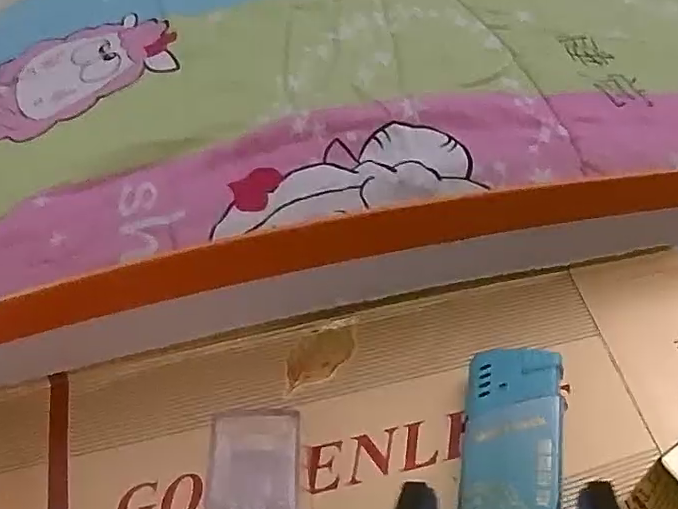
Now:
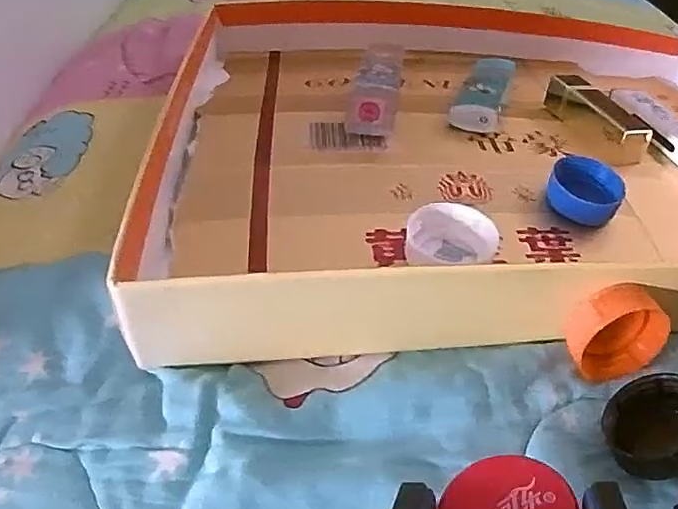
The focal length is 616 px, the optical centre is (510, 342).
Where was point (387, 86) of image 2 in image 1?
out of view
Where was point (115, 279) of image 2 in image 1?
out of view
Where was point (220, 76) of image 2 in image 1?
out of view
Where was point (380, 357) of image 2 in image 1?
out of view
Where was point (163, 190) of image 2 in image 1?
out of view
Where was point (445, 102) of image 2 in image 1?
out of view
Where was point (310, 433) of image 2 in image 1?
out of view
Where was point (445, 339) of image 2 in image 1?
out of view
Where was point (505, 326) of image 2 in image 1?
out of view
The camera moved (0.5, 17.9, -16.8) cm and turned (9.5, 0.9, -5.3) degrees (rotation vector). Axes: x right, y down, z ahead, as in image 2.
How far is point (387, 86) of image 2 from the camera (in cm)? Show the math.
Same point in image 1: out of view, so can't triangulate
Depth by eye: about 23.1 cm
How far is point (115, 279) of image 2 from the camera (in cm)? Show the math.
Same point in image 1: out of view, so can't triangulate
Depth by eye: about 13.1 cm
